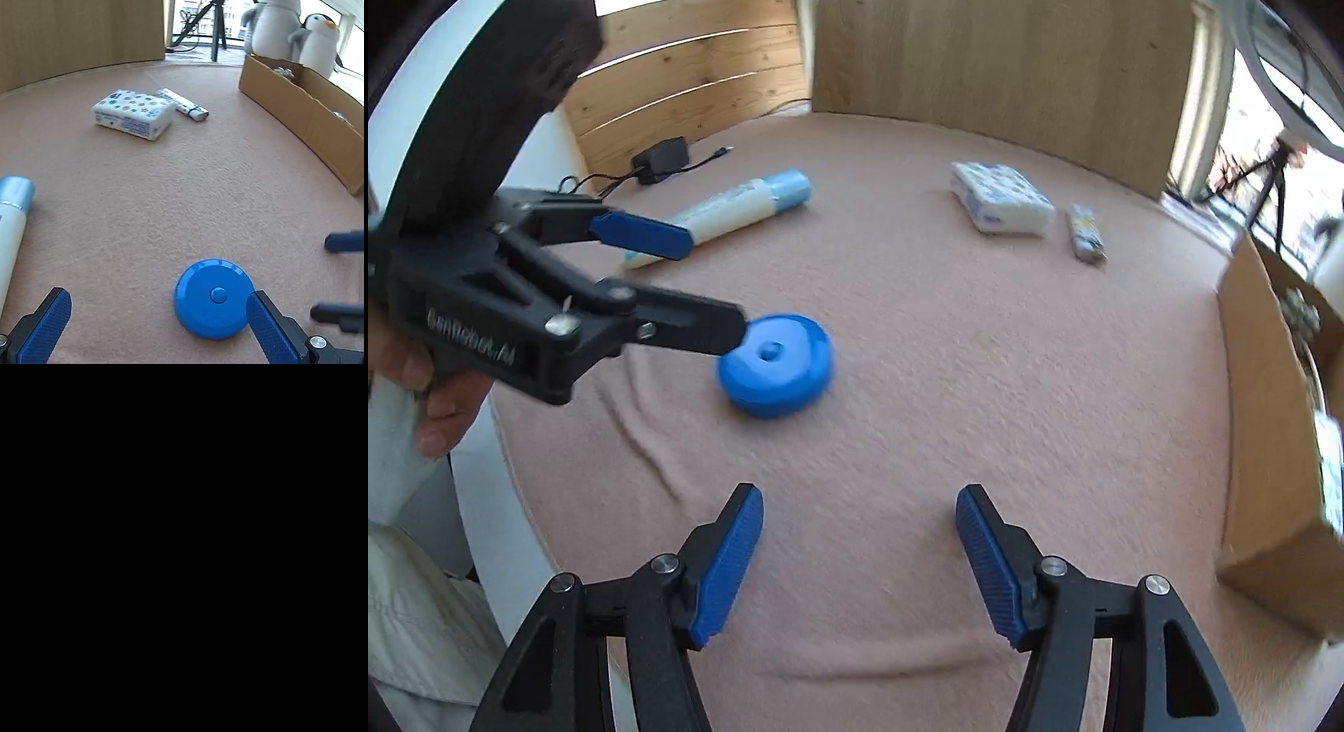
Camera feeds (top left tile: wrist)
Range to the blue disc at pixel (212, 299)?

about 0.124 meters

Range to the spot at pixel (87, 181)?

about 0.195 meters

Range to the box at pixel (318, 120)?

about 0.256 meters

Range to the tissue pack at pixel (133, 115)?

about 0.229 meters

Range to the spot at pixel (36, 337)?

about 0.061 meters

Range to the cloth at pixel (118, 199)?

about 0.185 meters

